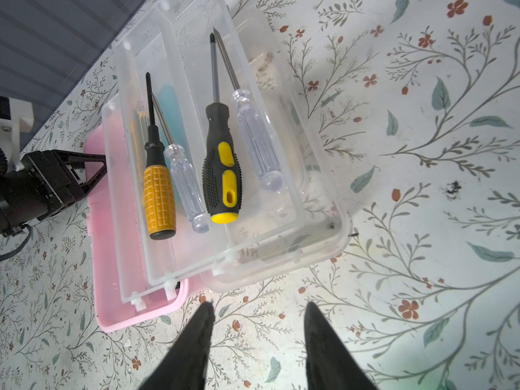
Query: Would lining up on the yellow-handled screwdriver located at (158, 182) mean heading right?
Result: Nope.
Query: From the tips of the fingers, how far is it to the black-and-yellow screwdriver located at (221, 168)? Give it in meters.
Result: The gap is 0.08 meters.
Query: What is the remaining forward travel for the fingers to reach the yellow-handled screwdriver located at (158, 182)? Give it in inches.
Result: 4 inches more.
